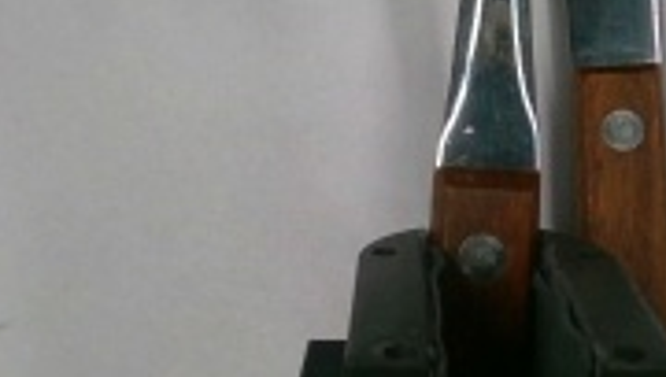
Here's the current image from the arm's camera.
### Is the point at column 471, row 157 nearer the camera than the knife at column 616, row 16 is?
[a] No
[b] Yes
[b] Yes

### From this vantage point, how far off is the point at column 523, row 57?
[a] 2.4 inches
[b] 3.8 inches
[b] 3.8 inches

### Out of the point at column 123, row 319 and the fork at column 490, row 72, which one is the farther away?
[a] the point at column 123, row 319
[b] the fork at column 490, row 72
[a] the point at column 123, row 319

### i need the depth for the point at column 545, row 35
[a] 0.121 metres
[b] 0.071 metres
[a] 0.121 metres

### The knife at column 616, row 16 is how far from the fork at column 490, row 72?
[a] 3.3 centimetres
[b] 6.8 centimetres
[a] 3.3 centimetres

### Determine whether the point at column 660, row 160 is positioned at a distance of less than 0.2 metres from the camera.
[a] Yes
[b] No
[a] Yes

